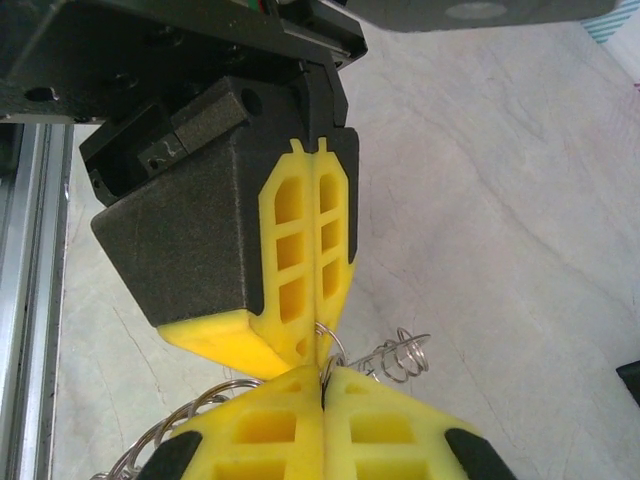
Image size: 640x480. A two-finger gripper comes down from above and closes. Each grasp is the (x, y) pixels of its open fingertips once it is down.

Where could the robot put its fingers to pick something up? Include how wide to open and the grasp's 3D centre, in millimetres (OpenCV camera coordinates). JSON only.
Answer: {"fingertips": [[390, 319], [411, 404]], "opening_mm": 58, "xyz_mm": [57, 80, 265]}

